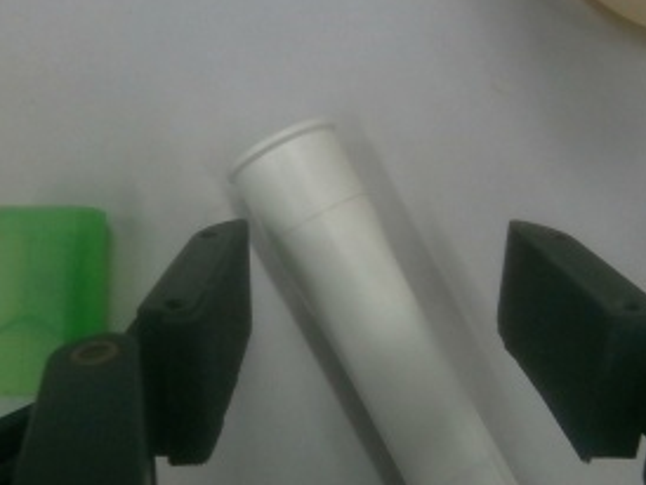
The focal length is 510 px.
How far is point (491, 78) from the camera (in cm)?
13.4
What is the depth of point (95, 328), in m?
0.110
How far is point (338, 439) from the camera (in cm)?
12.0
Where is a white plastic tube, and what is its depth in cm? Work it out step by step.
Position in the image: (293, 177)
Edges: (335, 350), (419, 306)
Apparent size = √((419 - 335)² + (350 - 306)²) = 95 px
Real size ≈ 2.0 cm
Distance from the camera = focal length · real size / apparent size = 510 · 2.0 / 95 = 10.7 cm
